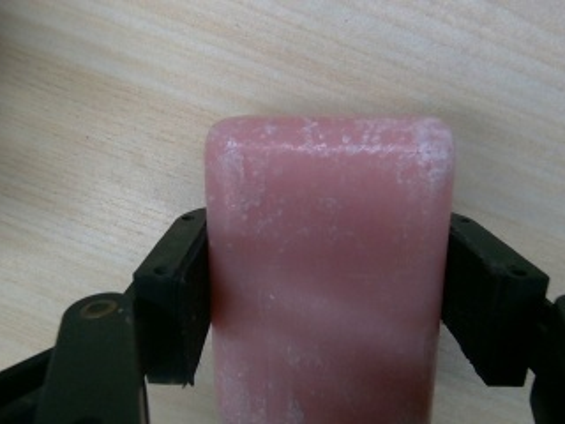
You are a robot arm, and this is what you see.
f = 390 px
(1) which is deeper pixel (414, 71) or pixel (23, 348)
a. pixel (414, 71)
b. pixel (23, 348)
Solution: b.
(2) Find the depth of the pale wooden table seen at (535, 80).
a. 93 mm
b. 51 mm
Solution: a.
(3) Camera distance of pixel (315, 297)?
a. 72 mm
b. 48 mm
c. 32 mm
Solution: a.
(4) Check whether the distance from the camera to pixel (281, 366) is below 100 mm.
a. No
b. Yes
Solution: b.
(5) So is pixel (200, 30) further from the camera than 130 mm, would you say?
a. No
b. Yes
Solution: a.
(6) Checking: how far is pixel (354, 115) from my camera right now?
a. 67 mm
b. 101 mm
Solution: b.
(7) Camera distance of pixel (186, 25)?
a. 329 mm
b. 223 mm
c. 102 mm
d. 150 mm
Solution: c.
